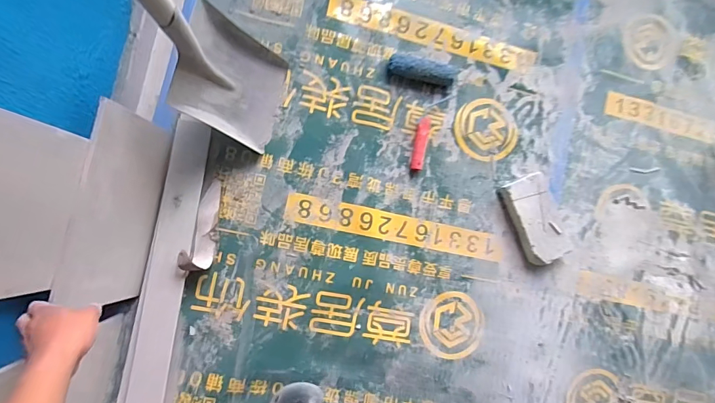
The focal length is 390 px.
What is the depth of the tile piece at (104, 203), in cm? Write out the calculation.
Edges: (130, 110), (78, 305)
Real span ≈ 37.0 cm
Span in pixels = √((130 - 78)² + (305 - 110)²) = 202 px
Distance = focal length · real span / span in pixels = 390 · 37.0 / 202 = 71.4 cm
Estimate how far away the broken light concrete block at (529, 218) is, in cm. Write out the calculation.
Edges: (518, 178), (554, 261)
Real span ≈ 22.4 cm
Span in pixels = √((554 - 518)² + (261 - 178)²) = 90 px
Distance = focal length · real span / span in pixels = 390 · 22.4 / 90 = 97.1 cm
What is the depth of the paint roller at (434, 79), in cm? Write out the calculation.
Edges: (452, 65), (411, 173)
Real span ≈ 27.4 cm
Span in pixels = √((452 - 411)² + (173 - 65)²) = 116 px
Distance = focal length · real span / span in pixels = 390 · 27.4 / 116 = 92.1 cm
